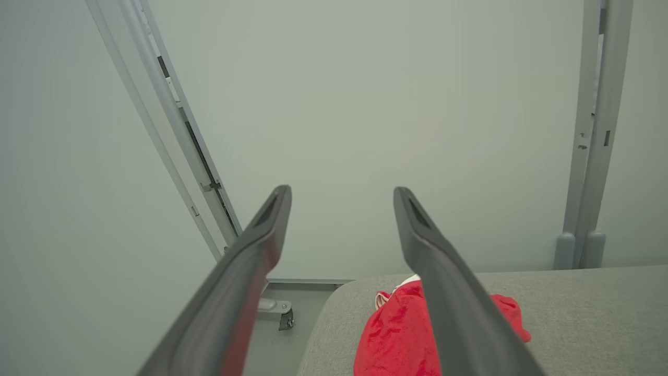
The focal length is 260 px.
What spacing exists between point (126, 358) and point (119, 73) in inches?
26.89

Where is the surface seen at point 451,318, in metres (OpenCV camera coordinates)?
(0.029, 0.034, 0.061)

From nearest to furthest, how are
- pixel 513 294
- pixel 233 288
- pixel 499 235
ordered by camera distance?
pixel 233 288 → pixel 513 294 → pixel 499 235

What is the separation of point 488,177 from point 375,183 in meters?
0.274

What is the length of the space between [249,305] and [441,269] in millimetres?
53

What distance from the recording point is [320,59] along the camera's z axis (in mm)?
579

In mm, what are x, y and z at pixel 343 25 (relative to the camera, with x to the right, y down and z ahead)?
(23, -329, 538)

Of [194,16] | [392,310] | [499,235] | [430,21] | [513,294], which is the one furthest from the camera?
[499,235]

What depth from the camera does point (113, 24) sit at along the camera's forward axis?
1.806 feet

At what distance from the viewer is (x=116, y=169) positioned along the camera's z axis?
1.946 ft

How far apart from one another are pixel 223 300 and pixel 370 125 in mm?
595

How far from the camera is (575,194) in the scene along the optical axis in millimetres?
579

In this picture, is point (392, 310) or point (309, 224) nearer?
point (392, 310)

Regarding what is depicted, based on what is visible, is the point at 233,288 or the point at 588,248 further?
the point at 588,248

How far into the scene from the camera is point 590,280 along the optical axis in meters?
0.364

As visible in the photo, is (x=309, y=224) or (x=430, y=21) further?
(x=309, y=224)

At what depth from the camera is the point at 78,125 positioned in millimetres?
512

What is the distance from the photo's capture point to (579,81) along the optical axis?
48.7 centimetres

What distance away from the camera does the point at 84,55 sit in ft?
1.722

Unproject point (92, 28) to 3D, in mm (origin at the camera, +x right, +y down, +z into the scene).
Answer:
(-537, -339, 537)

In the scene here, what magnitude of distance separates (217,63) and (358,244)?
63.3 centimetres

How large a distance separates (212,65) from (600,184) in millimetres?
972

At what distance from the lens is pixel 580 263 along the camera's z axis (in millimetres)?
640
